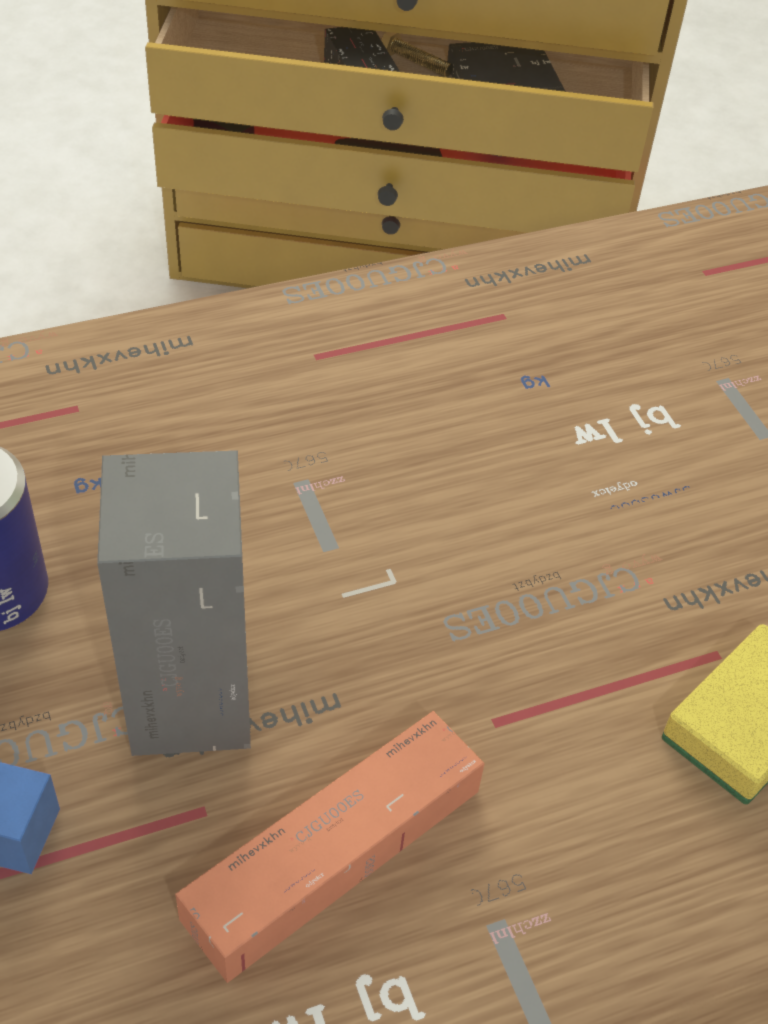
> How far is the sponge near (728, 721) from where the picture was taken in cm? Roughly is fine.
81
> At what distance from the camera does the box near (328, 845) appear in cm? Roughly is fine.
74
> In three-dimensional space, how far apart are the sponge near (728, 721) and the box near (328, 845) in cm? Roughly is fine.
26
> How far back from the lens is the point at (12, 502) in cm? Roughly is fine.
79
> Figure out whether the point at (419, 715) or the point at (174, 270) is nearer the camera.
point at (419, 715)
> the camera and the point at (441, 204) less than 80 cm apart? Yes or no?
no
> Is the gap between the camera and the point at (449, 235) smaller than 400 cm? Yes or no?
yes
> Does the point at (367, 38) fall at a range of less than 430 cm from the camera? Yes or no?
yes
